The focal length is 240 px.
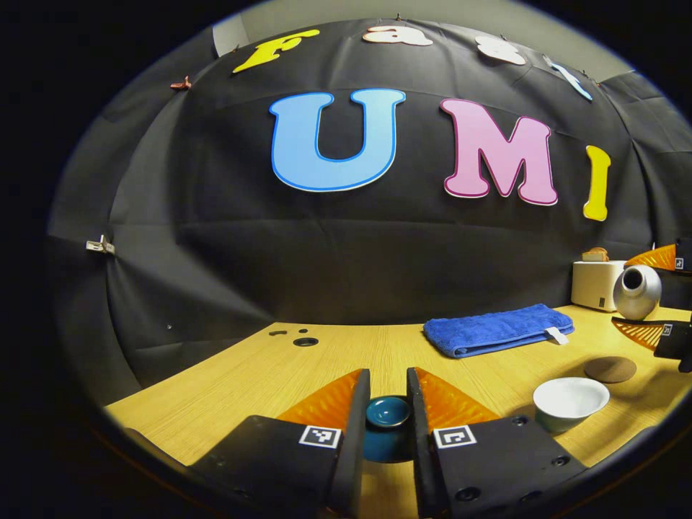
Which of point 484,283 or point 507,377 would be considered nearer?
point 507,377

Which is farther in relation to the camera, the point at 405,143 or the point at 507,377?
the point at 405,143

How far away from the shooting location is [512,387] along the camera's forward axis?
0.622ft

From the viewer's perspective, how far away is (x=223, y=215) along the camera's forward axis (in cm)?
50.9

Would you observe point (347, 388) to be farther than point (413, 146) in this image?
No

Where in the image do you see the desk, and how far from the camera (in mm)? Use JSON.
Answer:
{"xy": [231, 390], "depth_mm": 234}

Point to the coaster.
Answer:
(609, 370)

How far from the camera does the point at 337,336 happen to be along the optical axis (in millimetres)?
481

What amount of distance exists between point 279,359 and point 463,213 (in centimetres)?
51.4

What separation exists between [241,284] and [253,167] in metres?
0.325

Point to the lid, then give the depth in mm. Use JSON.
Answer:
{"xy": [388, 420], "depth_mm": 89}

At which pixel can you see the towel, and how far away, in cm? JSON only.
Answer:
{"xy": [498, 330], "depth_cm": 35.9}

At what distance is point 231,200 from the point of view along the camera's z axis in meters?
0.500

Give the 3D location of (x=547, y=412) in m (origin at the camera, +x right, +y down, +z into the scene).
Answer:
(0.146, 0.137, 0.084)

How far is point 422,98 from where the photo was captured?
1.364 feet

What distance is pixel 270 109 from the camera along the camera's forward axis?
44.8cm

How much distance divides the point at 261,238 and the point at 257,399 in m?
0.398

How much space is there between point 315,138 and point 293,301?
44.0 centimetres

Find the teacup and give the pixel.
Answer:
[569,401]

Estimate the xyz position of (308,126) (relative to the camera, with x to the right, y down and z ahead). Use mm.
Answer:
(-101, -347, 451)

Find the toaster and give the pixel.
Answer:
(597,284)

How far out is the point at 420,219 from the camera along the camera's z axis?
483 mm

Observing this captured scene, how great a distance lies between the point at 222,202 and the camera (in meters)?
0.502
